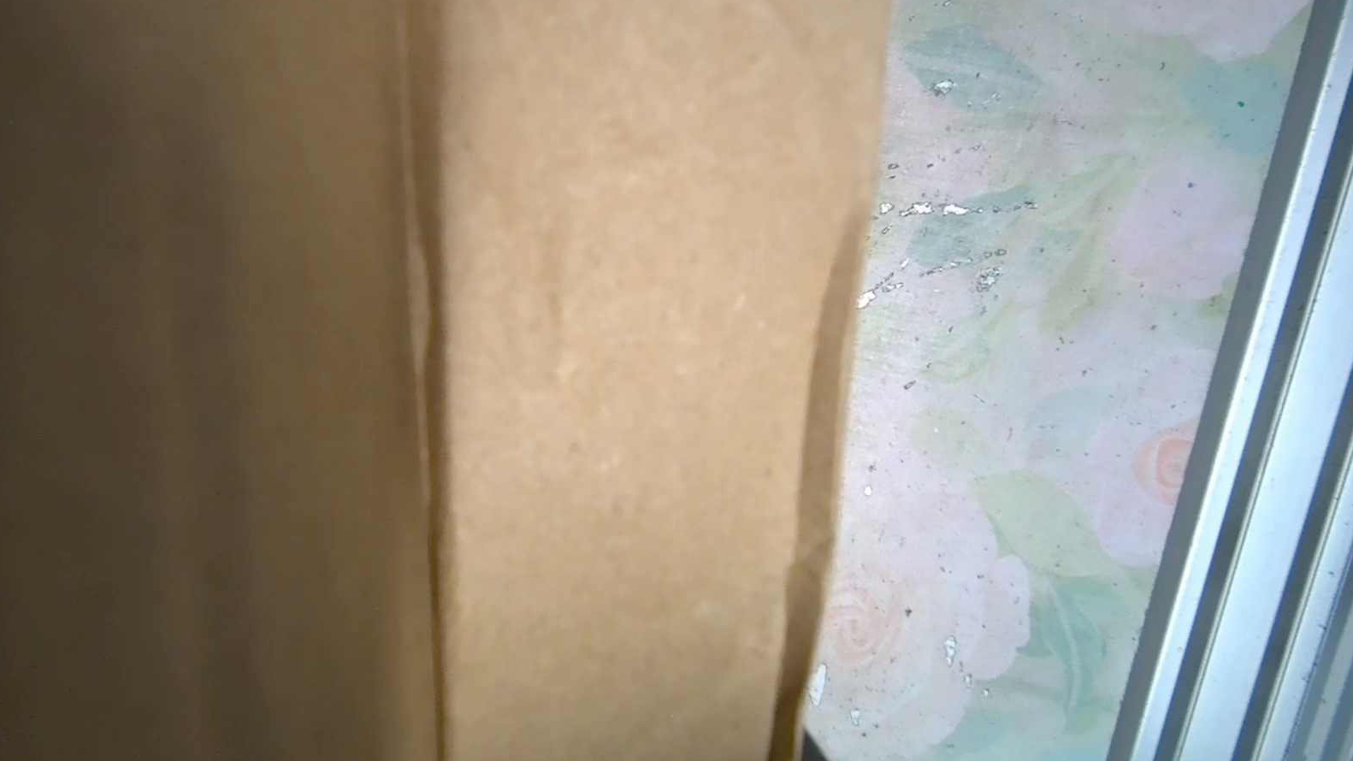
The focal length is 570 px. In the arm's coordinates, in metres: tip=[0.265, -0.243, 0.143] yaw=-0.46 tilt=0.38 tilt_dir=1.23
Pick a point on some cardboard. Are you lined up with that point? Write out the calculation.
Cardboard: at (549, 83)
Where the gripper would land: (620, 473)
Offset right in the picture ≈ -0.004 m
Offset up in the picture ≈ 0.080 m
Picture right, in the arm's axes = (cos(yaw), sin(yaw)) = (cos(-0.46), sin(-0.46)) = (0.896, -0.444)
Picture up, in the arm's axes = (-sin(yaw), cos(yaw)) = (0.444, 0.896)
Move = offset right · picture right + offset up · picture up = -0.004 · (0.896, -0.444) + 0.080 · (0.444, 0.896) = (0.032, 0.073) m
New position = tip + move = (0.265, -0.243) + (0.032, 0.073) = (0.297, -0.170) m
Distance to move = √(0.032² + 0.073²) = 0.080 m
Lined up (within 0.02 m)? 0.080 ≥ 0.02, so no
